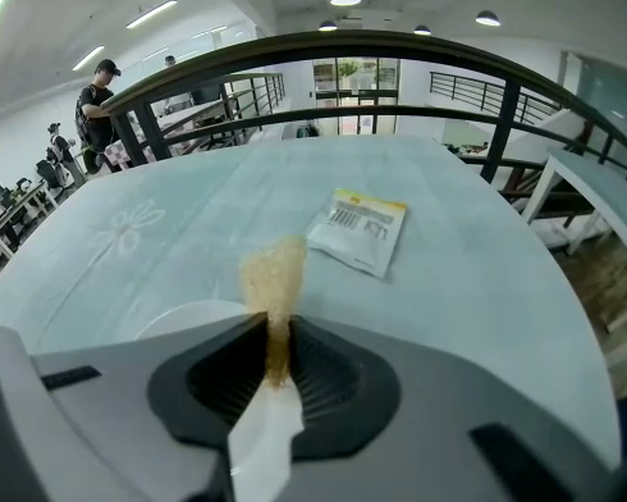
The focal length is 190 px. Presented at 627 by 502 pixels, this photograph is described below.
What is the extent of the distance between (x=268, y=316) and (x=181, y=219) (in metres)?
0.223

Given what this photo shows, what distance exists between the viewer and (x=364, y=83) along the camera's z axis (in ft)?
13.658

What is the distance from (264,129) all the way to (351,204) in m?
3.082

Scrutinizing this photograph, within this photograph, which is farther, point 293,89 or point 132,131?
point 293,89

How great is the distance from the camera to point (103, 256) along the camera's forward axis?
0.186 meters

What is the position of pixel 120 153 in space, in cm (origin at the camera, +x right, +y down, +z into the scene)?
(-166.1, -81.5, 104.2)

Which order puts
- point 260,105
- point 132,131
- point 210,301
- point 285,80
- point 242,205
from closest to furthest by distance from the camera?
1. point 210,301
2. point 242,205
3. point 132,131
4. point 260,105
5. point 285,80

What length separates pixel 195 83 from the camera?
14.95 inches

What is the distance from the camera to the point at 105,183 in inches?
14.40

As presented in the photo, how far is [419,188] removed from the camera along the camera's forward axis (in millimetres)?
252

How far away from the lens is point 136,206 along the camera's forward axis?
26.5 cm

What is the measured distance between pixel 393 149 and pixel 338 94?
5.852 metres

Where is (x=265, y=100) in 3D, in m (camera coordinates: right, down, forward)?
(-0.816, -2.790, 2.867)

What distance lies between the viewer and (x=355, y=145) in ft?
1.179

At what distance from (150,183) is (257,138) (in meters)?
2.439

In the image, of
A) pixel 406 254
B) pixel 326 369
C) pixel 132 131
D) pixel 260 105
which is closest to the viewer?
pixel 326 369

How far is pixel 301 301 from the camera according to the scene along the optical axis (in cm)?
15.7

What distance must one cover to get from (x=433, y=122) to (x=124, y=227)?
5904mm

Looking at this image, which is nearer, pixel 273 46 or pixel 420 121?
pixel 273 46

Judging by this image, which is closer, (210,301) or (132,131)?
(210,301)

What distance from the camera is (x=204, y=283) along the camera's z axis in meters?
0.168

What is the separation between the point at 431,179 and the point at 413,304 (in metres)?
0.211

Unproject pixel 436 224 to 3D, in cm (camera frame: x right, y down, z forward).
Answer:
(14.1, -2.6, 20.5)
